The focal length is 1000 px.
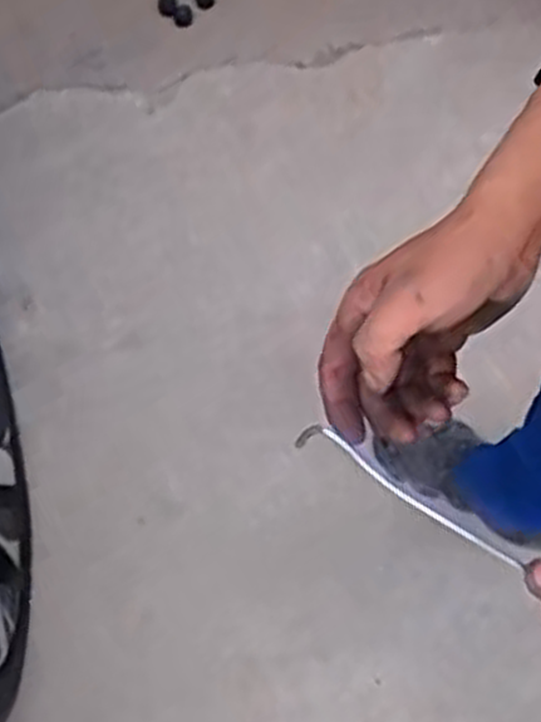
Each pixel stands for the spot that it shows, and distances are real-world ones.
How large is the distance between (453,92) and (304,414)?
0.56 metres

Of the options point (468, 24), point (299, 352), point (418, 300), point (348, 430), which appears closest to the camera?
point (418, 300)

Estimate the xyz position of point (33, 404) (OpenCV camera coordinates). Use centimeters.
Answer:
(-33.0, 6.1, 137.8)

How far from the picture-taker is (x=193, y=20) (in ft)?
5.08

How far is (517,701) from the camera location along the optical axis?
122.0 centimetres

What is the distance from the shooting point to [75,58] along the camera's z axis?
4.943ft

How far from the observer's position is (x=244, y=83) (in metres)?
1.53

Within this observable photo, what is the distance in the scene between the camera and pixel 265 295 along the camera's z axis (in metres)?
1.44

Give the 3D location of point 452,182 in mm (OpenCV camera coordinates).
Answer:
(265, -259, 1479)

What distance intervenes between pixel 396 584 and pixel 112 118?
0.78 m

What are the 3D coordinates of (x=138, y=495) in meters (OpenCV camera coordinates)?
(-0.178, 0.182, 1.339)

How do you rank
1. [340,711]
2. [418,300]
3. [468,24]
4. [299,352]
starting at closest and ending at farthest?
1. [418,300]
2. [340,711]
3. [299,352]
4. [468,24]

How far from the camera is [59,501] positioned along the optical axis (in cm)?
133.7

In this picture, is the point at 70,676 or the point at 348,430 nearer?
the point at 348,430

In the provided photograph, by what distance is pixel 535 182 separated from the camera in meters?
0.51

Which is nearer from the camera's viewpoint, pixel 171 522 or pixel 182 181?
pixel 171 522

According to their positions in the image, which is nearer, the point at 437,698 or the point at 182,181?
the point at 437,698

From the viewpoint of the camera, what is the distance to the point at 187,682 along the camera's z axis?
1.23 meters

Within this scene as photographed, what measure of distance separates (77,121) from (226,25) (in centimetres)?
28.0

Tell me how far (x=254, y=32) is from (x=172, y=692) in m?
0.98

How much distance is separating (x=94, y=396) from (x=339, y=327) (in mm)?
888

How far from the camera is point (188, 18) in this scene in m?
1.55

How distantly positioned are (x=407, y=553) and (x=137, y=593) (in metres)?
0.35
